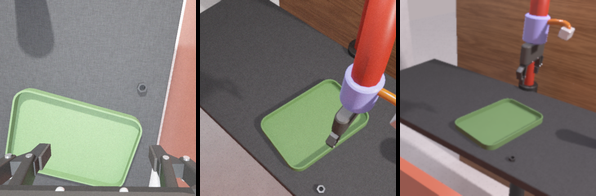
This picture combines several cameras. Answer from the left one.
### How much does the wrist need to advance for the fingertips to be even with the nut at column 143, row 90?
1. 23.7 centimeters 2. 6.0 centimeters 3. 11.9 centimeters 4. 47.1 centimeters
1

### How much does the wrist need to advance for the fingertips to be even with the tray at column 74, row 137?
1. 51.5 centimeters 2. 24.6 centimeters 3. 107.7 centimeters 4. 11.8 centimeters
2

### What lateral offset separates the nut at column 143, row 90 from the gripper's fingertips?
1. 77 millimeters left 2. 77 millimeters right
2

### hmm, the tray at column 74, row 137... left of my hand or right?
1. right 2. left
2

